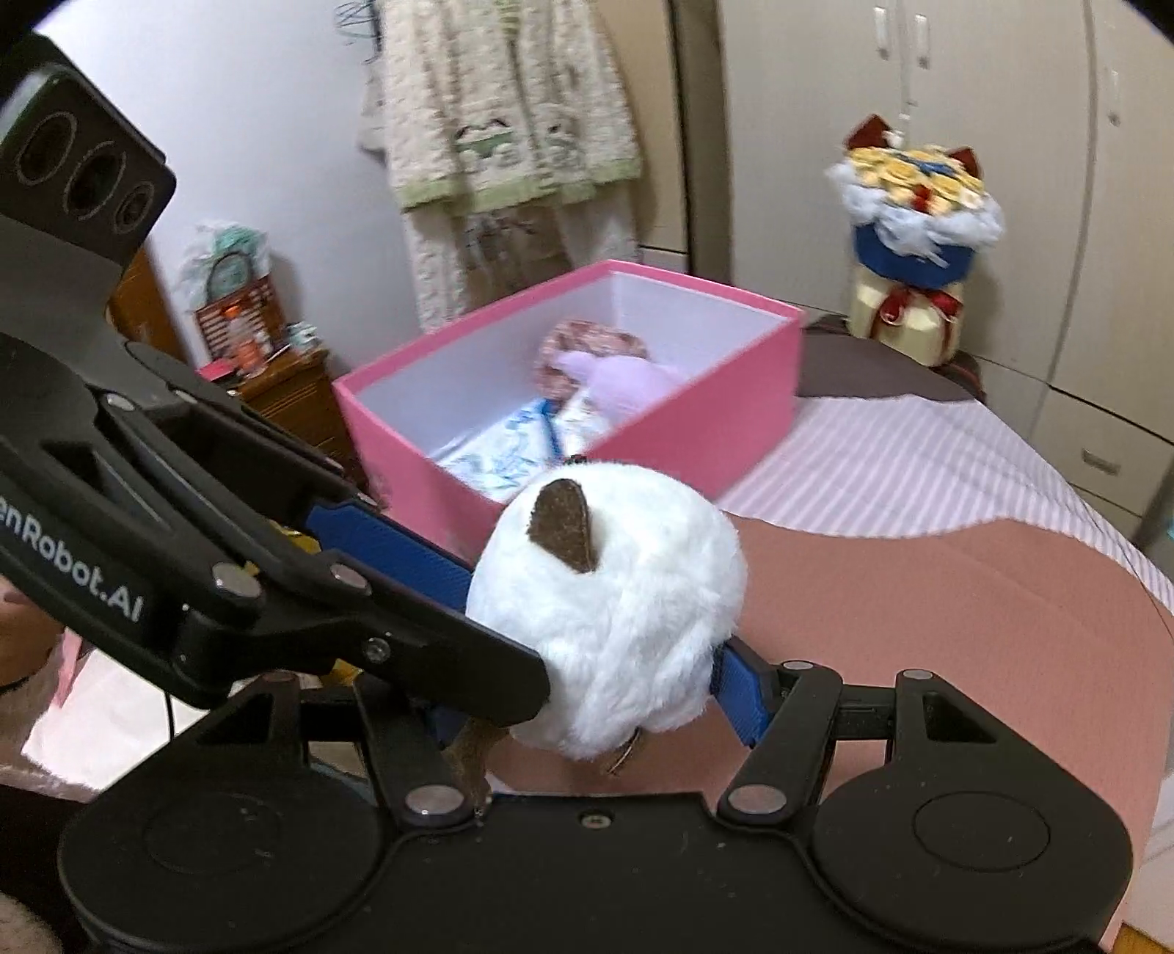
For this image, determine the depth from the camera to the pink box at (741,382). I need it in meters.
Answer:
roughly 0.340 meters
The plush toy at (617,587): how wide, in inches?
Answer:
roughly 2.3 inches
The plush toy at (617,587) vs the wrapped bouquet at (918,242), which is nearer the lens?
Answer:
the plush toy
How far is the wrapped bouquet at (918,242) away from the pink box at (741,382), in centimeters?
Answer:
roughly 50.7 centimeters
